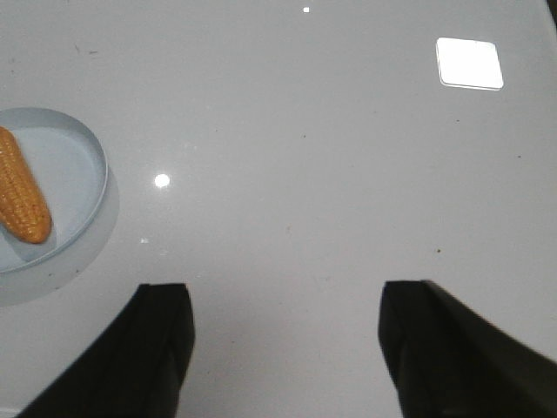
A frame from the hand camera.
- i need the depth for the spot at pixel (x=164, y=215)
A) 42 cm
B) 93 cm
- A
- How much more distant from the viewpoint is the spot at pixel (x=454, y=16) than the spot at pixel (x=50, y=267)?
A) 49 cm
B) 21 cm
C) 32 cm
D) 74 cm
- B
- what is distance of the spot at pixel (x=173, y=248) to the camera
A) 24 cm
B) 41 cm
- B
